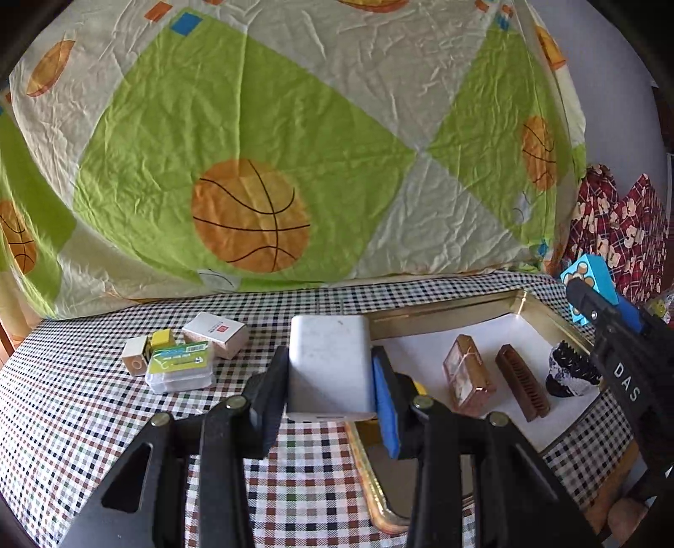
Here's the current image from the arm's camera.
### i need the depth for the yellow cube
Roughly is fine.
Approx. 26 cm.

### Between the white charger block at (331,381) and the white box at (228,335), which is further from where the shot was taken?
The white box.

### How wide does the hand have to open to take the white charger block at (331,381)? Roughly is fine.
Approx. 4 cm.

